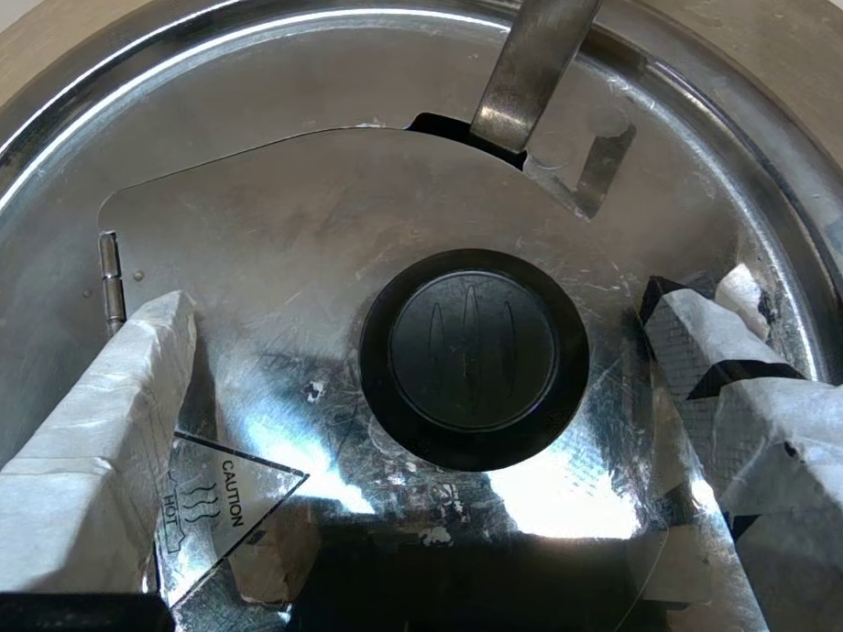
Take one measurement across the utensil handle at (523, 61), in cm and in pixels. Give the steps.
Physical size: about 1.4 cm
Edge pixels: (501, 51), (560, 78)
Apparent size = sqrt((560 - 501)^2 + (78 - 51)^2) = 65 px
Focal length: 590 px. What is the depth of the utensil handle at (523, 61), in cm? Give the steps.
Distance = focal length * physical size / apparent size = 590 * 1.4 / 65 = 12.7 cm
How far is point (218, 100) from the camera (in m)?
0.16
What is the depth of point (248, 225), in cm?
13.9
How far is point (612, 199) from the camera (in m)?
0.14
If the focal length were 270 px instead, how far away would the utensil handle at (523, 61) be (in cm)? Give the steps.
Distance = focal length * physical size / apparent size = 270 * 1.4 / 65 = 5.8 cm
